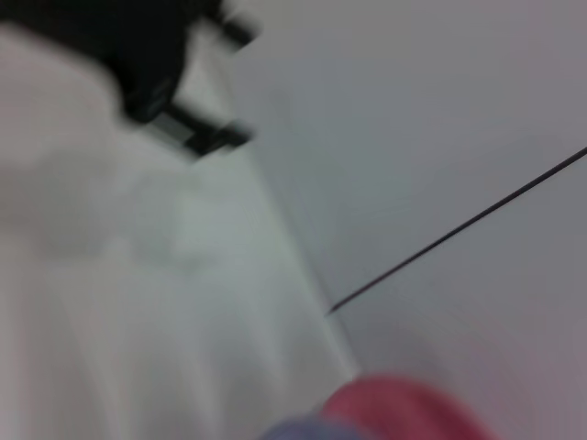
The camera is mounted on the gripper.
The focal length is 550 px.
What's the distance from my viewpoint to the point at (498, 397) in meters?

0.493 m.

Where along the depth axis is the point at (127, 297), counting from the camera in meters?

0.434 m.

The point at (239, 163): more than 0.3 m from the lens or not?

Yes.

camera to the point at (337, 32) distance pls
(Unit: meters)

0.529 m.

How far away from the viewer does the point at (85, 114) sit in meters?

0.494 m.

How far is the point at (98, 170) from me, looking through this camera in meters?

0.475 m.

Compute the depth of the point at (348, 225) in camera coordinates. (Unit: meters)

0.576 m.

